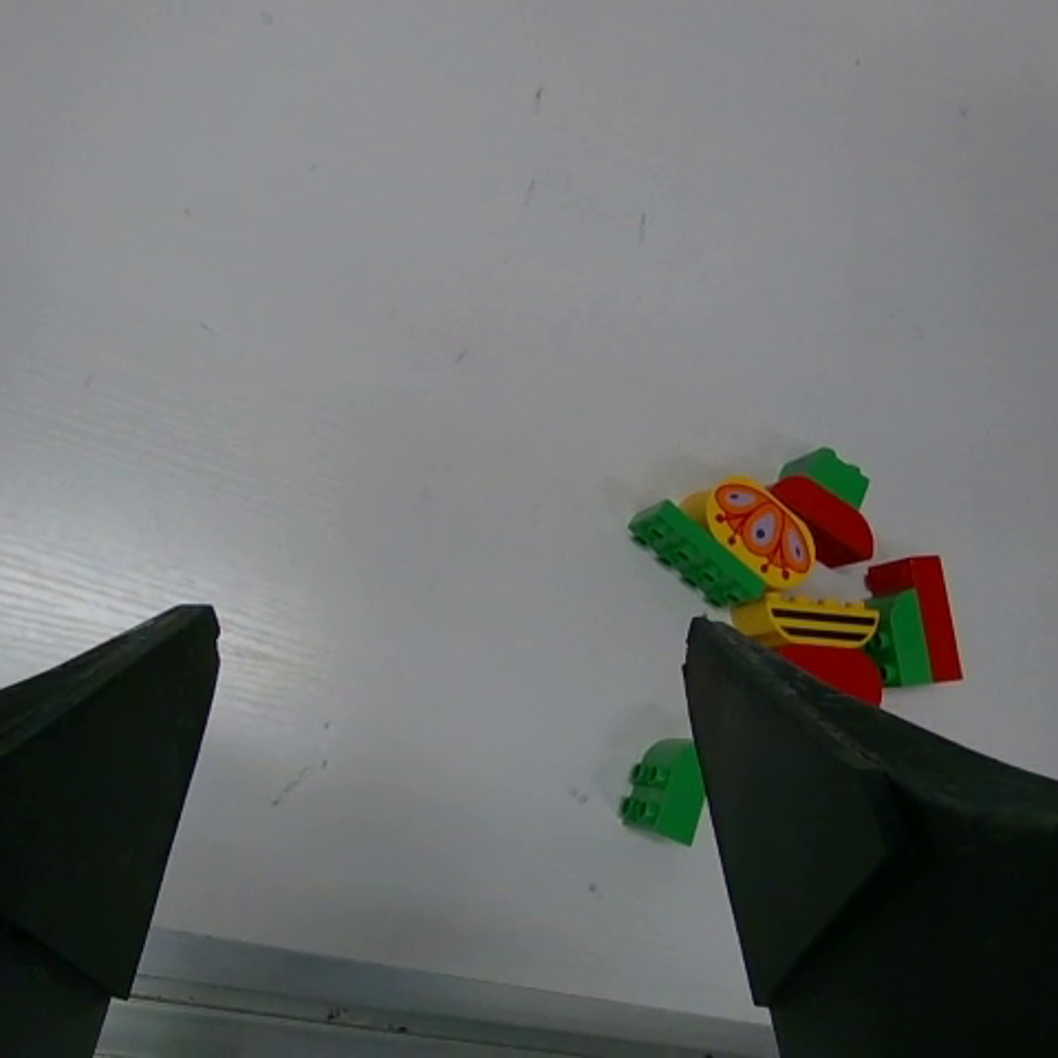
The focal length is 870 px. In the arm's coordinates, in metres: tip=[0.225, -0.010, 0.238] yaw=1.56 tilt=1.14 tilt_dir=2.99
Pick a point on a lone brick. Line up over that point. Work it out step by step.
Lone brick: pixel (666, 790)
Spot straight below the gripper: (305, 698)
Gap right in the image ~ 0.150 m
Gap up in the image ~ -0.036 m
Image right, in the arm's axes = (cos(yaw), sin(yaw)) = (cos(1.56), sin(1.56)) = (0.011, 1.000)
Image up, in the arm's axes = (-sin(yaw), cos(yaw)) = (-1.000, 0.011)
Move = gap right * image right + gap up * image up = 0.150 * (0.011, 1.000) + (-0.036) * (-1.000, 0.011) = (0.038, 0.150) m
New position = tip + move = (0.225, -0.010) + (0.038, 0.150) = (0.263, 0.140) m
Length of the move = sqrt(0.038**2 + 0.150**2) = 0.155 m
Lined up already (within 0.02 m)? 0.155 >= 0.02, so no
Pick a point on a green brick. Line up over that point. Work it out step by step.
Green brick: pixel (688, 547)
Spot straight below the gripper: (305, 698)
Gap right in the image ~ 0.166 m
Gap up in the image ~ 0.071 m
Image right, in the arm's axes = (cos(yaw), sin(yaw)) = (cos(1.56), sin(1.56)) = (0.011, 1.000)
Image up, in the arm's axes = (-sin(yaw), cos(yaw)) = (-1.000, 0.011)
Move = gap right * image right + gap up * image up = 0.166 * (0.011, 1.000) + 0.071 * (-1.000, 0.011) = (-0.069, 0.167) m
New position = tip + move = (0.225, -0.010) + (-0.069, 0.167) = (0.156, 0.157) m
Length of the move = sqrt((-0.069)**2 + 0.167**2) = 0.181 m
Lined up already (within 0.02 m)? 0.181 >= 0.02, so no
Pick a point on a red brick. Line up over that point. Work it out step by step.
Red brick: pixel (935, 600)
Spot straight below the gripper: (305, 698)
Gap right in the image ~ 0.302 m
Gap up in the image ~ 0.053 m
Image right, in the arm's axes = (cos(yaw), sin(yaw)) = (cos(1.56), sin(1.56)) = (0.011, 1.000)
Image up, in the arm's axes = (-sin(yaw), cos(yaw)) = (-1.000, 0.011)
Move = gap right * image right + gap up * image up = 0.302 * (0.011, 1.000) + 0.053 * (-1.000, 0.011) = (-0.050, 0.303) m
New position = tip + move = (0.225, -0.010) + (-0.050, 0.303) = (0.175, 0.293) m
Length of the move = sqrt((-0.050)**2 + 0.303**2) = 0.307 m
Lined up already (within 0.02 m)? 0.307 >= 0.02, so no
